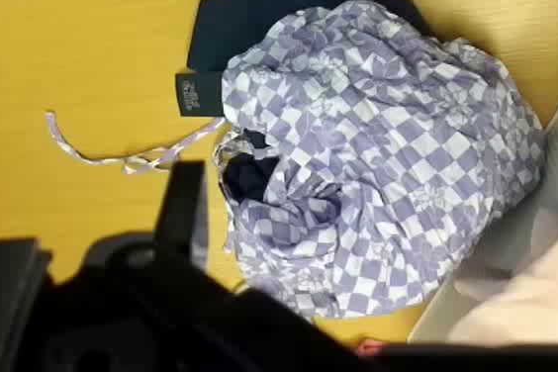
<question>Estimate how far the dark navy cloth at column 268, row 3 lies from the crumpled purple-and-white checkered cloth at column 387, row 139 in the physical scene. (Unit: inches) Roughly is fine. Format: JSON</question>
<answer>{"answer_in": 6}</answer>
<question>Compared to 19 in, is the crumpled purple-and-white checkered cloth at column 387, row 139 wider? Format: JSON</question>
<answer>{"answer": false}</answer>
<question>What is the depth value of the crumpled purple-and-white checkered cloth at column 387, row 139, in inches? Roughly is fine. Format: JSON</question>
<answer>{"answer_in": 21}</answer>
